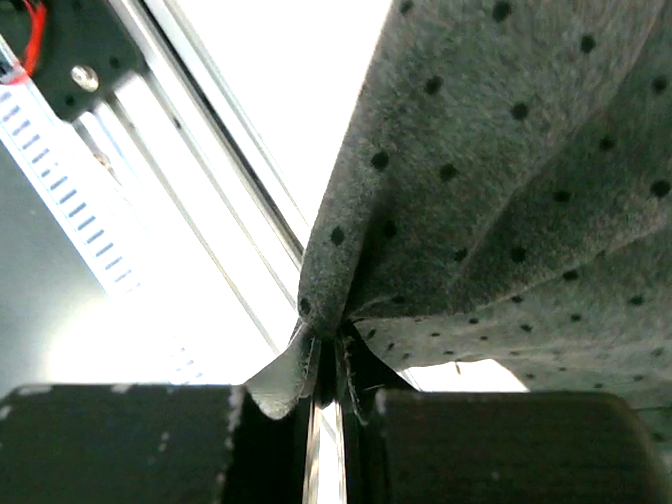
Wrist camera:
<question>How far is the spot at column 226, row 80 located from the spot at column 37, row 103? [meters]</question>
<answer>approximately 0.133 metres</answer>
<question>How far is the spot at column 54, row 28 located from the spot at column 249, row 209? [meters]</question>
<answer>approximately 0.164 metres</answer>
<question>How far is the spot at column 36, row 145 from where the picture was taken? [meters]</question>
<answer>approximately 0.305 metres</answer>
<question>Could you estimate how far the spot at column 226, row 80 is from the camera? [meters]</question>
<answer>approximately 0.277 metres</answer>
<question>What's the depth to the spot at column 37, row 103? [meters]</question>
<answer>approximately 0.298 metres</answer>
